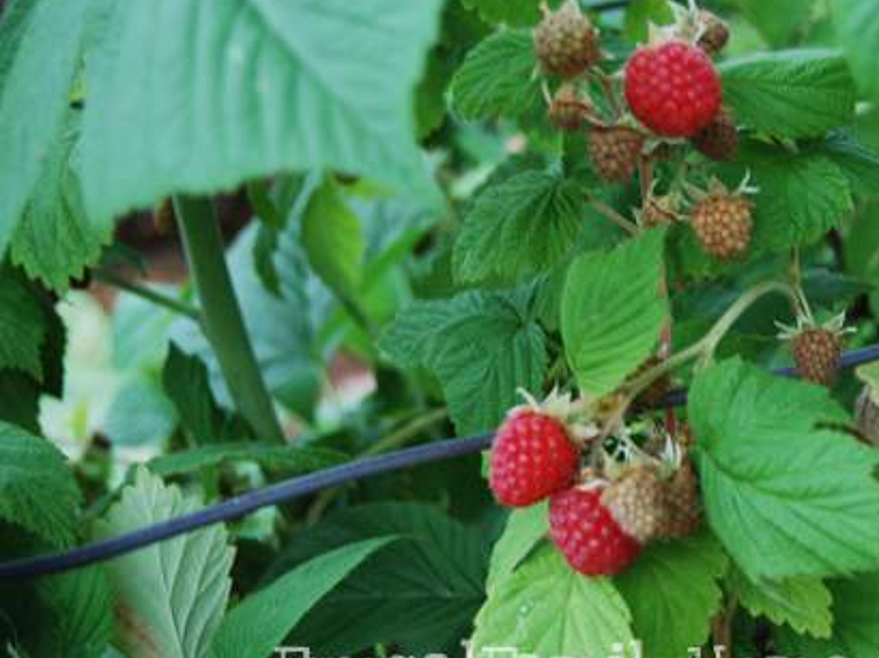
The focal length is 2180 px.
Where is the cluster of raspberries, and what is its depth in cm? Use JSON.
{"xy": [652, 110], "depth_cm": 41.7}
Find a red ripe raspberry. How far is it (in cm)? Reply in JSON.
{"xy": [673, 89], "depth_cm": 41.5}
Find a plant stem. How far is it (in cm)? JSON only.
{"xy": [224, 315], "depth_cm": 55.1}
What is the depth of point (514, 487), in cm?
39.8
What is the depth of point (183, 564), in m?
0.478
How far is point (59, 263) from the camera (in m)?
0.474
